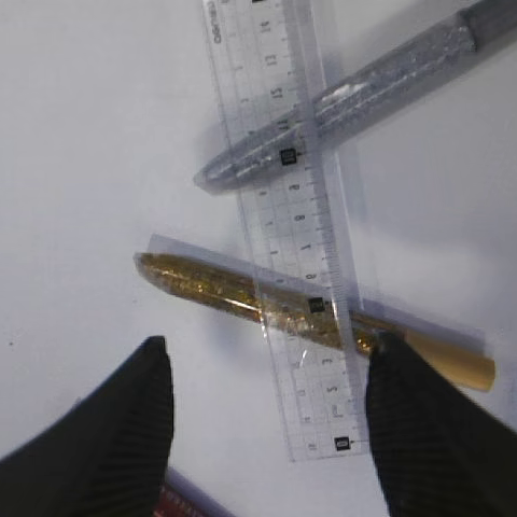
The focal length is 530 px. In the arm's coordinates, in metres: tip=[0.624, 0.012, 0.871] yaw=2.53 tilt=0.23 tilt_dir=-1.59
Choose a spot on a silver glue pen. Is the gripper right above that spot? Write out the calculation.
Silver glue pen: at (378, 91)
Where the gripper would land: (289, 265)
Gap right in the picture ~ 0.028 m
Gap up in the picture ~ 0.059 m
Picture right, in the arm's axes = (cos(yaw), sin(yaw)) = (cos(2.53), sin(2.53)) = (-0.819, 0.574)
Picture up, in the arm's axes = (-sin(yaw), cos(yaw)) = (-0.574, -0.819)
Move = gap right * picture right + gap up * picture up = 0.028 * (-0.819, 0.574) + 0.059 * (-0.574, -0.819) = (-0.057, -0.032) m
Goal = tip + move = (0.624, 0.012) + (-0.057, -0.032) = (0.567, -0.020) m
Length of the move = sqrt((-0.057)**2 + (-0.032)**2) = 0.065 m
Lined up (within 0.02 m)? 0.065 >= 0.02, so no
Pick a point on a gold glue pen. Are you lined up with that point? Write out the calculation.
Gold glue pen: at (218, 289)
Where the gripper would land: (289, 265)
Gap right in the picture ~ -0.025 m
Gap up in the picture ~ -0.008 m
Picture right, in the arm's axes = (cos(yaw), sin(yaw)) = (cos(2.53), sin(2.53)) = (-0.819, 0.574)
Picture up, in the arm's axes = (-sin(yaw), cos(yaw)) = (-0.574, -0.819)
Move = gap right * picture right + gap up * picture up = -0.025 * (-0.819, 0.574) + (-0.008) * (-0.574, -0.819) = (0.025, -0.008) m
Goal = tip + move = (0.624, 0.012) + (0.025, -0.008) = (0.649, 0.004) m
Length of the move = sqrt(0.025**2 + (-0.008)**2) = 0.026 m
Lined up (within 0.02 m)? 0.026 >= 0.02, so no
